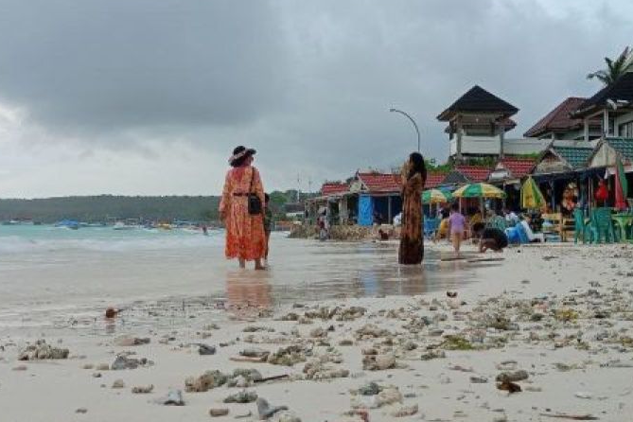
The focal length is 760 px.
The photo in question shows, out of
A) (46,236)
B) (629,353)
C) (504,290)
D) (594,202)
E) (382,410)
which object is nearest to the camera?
(382,410)

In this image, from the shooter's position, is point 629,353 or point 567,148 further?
point 567,148

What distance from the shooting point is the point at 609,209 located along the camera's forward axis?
76.8 feet

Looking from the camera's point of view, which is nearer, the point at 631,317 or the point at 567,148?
the point at 631,317

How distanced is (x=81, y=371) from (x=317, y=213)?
72.8 meters

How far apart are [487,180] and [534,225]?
707cm

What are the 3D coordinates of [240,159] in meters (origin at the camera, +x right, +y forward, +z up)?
(-1.43, 14.08, 0.97)

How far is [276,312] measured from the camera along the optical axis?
782 centimetres

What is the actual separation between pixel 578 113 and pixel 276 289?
42.6 m

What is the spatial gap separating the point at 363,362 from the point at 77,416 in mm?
1741

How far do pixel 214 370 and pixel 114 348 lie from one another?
1.51 meters

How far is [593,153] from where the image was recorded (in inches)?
1243

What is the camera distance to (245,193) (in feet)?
46.0

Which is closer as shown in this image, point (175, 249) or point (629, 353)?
point (629, 353)

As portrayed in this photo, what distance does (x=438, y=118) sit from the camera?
62814 mm

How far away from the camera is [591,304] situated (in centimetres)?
772

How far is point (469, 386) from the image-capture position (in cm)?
383

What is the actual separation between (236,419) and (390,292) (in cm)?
703

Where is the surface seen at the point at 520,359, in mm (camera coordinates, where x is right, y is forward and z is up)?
(1177, 4611, -857)

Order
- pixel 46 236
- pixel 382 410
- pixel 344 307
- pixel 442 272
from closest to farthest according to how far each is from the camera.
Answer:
pixel 382 410, pixel 344 307, pixel 442 272, pixel 46 236

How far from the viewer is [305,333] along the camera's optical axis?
6078 millimetres

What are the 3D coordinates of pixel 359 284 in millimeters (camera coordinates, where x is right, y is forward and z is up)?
(630, 11768, -1114)

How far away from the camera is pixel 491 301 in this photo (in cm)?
844
